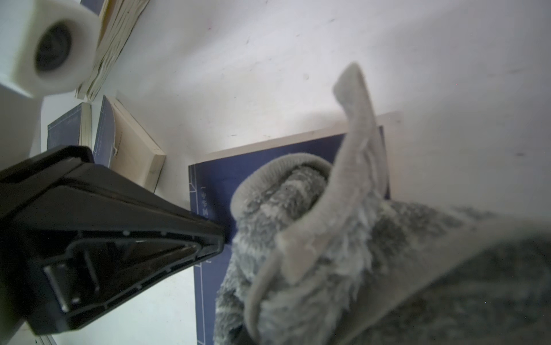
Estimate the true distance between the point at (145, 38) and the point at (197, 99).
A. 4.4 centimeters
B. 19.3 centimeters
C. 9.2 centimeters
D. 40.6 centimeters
C
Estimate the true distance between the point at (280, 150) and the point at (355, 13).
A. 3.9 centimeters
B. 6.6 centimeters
B
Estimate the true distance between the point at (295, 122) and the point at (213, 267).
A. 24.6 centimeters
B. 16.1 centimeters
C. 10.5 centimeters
C
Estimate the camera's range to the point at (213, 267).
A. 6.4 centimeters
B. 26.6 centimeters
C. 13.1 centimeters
C
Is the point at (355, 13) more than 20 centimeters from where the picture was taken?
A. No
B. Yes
A
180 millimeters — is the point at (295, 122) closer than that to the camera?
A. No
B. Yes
B
